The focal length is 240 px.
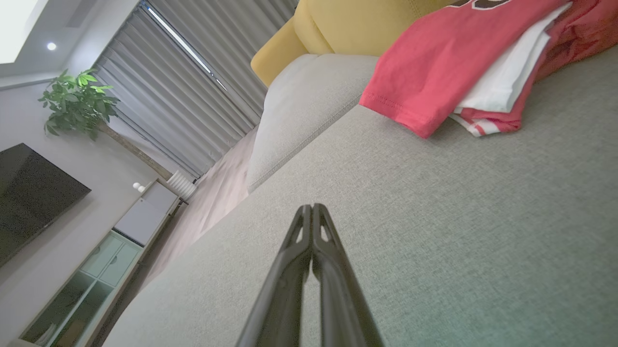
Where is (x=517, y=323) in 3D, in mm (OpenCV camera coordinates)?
(101, 64, 110)

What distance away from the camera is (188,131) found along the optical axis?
11.871 feet

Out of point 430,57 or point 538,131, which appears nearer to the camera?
point 538,131

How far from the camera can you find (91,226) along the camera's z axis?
7.299ft

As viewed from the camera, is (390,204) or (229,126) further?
(229,126)

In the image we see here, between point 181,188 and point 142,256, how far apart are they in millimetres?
1128

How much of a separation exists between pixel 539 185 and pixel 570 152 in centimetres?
3.0

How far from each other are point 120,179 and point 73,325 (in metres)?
1.764

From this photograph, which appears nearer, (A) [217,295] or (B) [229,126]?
(A) [217,295]

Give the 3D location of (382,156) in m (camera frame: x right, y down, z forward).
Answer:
(0.077, -0.038, 0.252)

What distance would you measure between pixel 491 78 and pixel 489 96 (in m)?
0.018

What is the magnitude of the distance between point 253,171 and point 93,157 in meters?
3.085

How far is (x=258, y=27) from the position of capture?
3028 millimetres

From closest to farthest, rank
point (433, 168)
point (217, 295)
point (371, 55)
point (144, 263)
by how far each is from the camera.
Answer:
1. point (433, 168)
2. point (217, 295)
3. point (371, 55)
4. point (144, 263)

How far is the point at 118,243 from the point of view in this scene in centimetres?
202.5

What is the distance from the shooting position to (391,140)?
25.9 centimetres

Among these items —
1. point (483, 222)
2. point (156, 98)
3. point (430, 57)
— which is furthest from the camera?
point (156, 98)

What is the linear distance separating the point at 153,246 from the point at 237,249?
2.954m

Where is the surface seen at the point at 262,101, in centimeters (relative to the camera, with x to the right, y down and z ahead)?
(-68.4, -133.8, 349.9)

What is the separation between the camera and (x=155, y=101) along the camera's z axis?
335.5 cm

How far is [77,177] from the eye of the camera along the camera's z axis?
2391mm

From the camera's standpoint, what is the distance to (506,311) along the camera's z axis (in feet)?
0.380

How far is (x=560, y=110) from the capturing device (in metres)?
0.160
